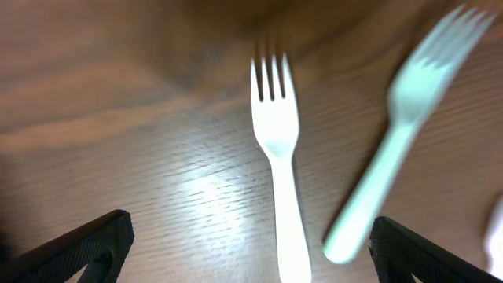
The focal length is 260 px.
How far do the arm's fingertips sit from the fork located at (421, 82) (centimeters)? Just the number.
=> 12.0
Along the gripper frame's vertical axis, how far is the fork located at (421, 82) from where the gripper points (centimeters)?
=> up: 4.3
